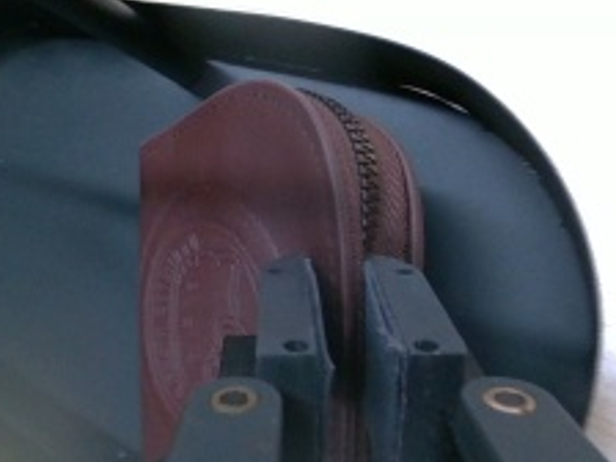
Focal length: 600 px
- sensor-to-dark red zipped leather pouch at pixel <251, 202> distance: 11.9 centimeters
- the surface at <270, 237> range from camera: 11.5 centimeters
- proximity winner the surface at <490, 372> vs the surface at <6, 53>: the surface at <490, 372>
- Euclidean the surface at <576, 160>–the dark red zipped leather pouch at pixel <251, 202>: 8.4 centimeters
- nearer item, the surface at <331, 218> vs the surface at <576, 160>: the surface at <331, 218>
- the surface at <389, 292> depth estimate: 9.1 centimeters
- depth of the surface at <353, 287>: 10.1 centimeters
